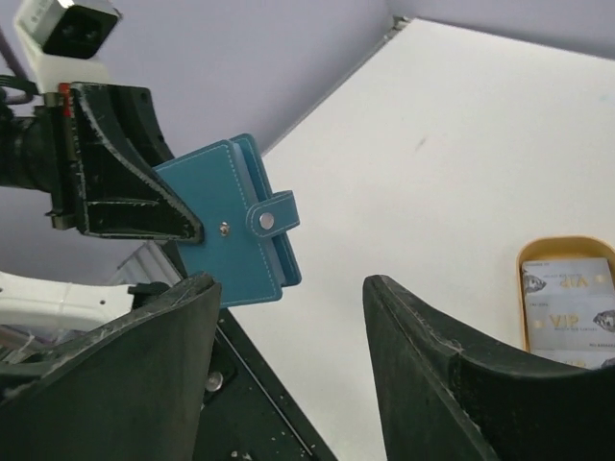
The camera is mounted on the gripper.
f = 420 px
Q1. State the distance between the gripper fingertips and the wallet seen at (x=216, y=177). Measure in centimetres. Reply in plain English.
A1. 12.6 centimetres.

